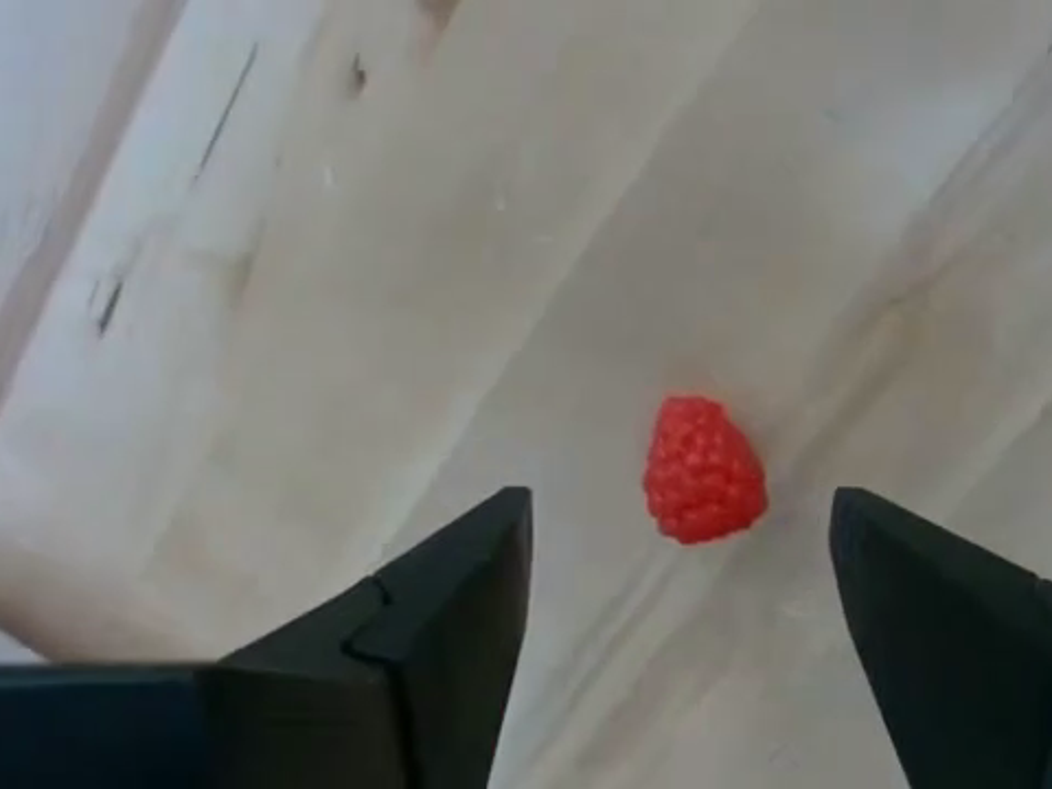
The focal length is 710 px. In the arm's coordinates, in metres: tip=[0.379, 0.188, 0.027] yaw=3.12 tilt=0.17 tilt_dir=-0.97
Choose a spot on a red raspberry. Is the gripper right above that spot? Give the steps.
Red raspberry: at (706, 496)
Going straight down, the gripper lands at: (699, 474)
Gap right in the picture ≈ 0.001 m
Gap up in the picture ≈ -0.004 m
Picture right, in the arm's axes = (cos(yaw), sin(yaw)) = (cos(3.12), sin(3.12)) = (-1.000, 0.022)
Picture up, in the arm's axes = (-sin(yaw), cos(yaw)) = (-0.022, -1.000)
Move = gap right * picture right + gap up * picture up = 0.001 * (-1.000, 0.022) + (-0.004) * (-0.022, -1.000) = (-0.001, 0.004) m
Target = tip + move = (0.379, 0.188) + (-0.001, 0.004) = (0.378, 0.192) m
Length of the move = sqrt((-0.001)^2 + 0.004^2) = 0.004 m
Lined up (within 0.02 m)? 0.004 < 0.02, so yes
